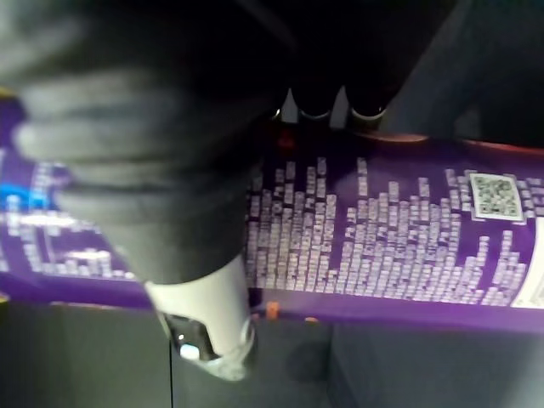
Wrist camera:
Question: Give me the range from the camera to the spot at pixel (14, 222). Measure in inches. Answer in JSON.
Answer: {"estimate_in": 2.8}

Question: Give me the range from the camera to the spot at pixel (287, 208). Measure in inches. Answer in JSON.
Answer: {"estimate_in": 2.9}

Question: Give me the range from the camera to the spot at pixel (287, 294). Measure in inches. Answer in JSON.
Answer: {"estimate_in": 3.2}

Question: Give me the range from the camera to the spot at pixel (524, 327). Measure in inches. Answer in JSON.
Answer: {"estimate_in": 3.4}

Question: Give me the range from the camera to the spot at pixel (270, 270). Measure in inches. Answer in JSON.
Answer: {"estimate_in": 3.1}

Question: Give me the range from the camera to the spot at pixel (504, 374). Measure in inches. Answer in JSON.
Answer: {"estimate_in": 5.4}

